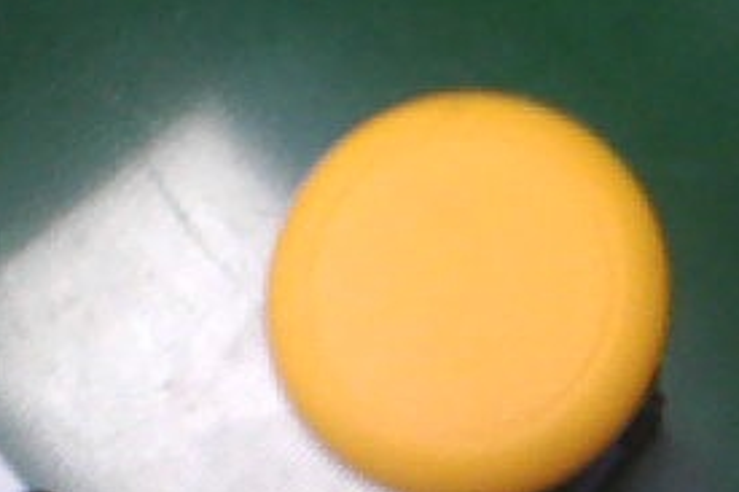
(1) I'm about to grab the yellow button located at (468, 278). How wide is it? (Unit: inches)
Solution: 1.5 in
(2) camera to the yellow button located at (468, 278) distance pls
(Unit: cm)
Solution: 12.1 cm
